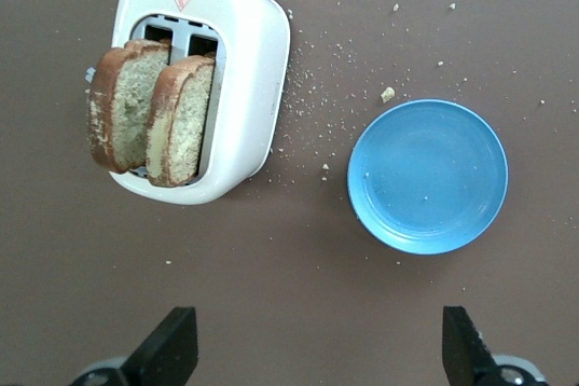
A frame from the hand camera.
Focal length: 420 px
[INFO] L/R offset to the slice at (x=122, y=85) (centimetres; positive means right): -16
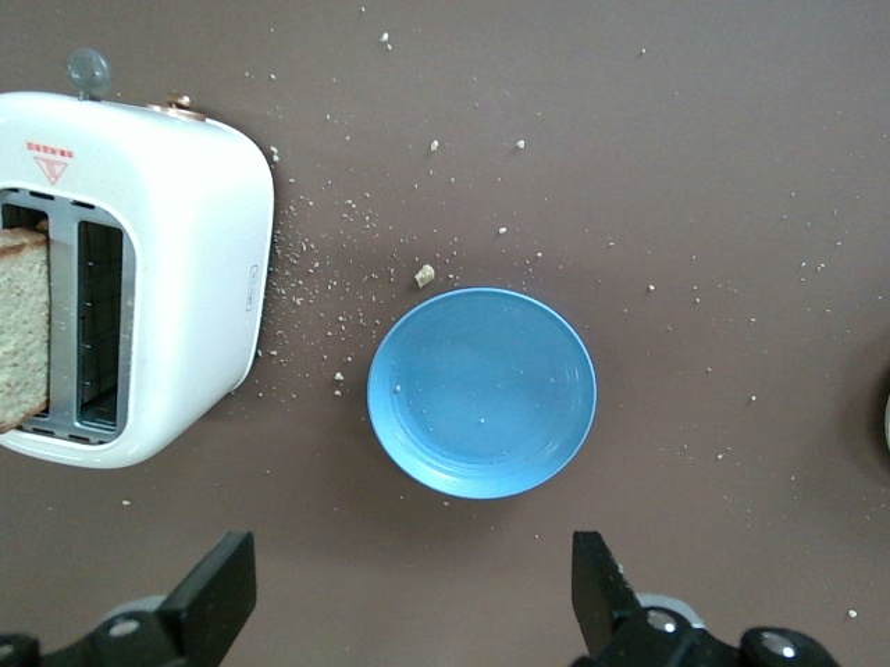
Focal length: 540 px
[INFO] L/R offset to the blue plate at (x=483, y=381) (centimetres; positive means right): 4
